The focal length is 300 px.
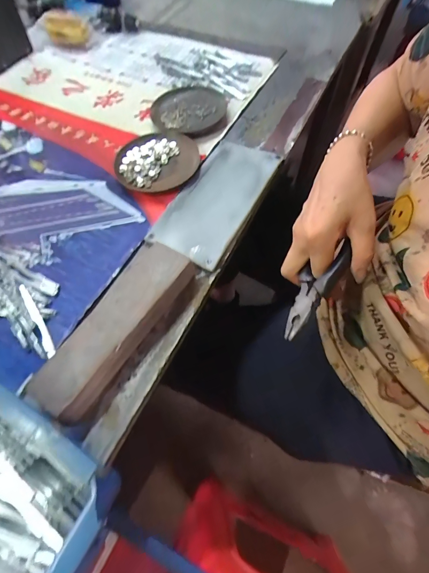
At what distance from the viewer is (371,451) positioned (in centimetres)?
36.4

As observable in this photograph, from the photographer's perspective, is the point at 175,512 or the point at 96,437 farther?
the point at 175,512

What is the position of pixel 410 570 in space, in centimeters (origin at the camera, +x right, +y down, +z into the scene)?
(45.4, 65.9, 70.2)

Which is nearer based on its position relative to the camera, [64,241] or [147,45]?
[64,241]

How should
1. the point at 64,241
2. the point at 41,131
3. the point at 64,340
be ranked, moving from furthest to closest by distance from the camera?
the point at 41,131, the point at 64,241, the point at 64,340

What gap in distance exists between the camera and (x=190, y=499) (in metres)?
0.823

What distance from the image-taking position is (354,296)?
365 millimetres

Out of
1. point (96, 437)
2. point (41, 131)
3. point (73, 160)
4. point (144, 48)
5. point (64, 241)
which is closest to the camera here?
point (96, 437)

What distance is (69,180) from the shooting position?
16.69 inches

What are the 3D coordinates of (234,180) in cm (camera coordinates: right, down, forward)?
(2.7, -14.1, 40.4)

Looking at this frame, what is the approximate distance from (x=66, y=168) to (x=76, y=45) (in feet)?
1.081

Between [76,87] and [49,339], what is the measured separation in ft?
1.641

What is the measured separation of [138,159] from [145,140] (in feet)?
0.125

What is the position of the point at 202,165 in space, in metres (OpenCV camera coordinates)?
(-0.016, -0.161, 0.404)

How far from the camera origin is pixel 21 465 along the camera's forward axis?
22.1 centimetres

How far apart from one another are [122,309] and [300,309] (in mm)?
172

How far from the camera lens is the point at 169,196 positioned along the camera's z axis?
15.24 inches

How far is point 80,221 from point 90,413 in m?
0.234

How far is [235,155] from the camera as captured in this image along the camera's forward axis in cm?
41.9

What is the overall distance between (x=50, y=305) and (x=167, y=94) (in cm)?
37.6

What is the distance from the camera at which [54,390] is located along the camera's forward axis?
0.848 feet

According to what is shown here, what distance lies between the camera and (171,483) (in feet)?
2.714
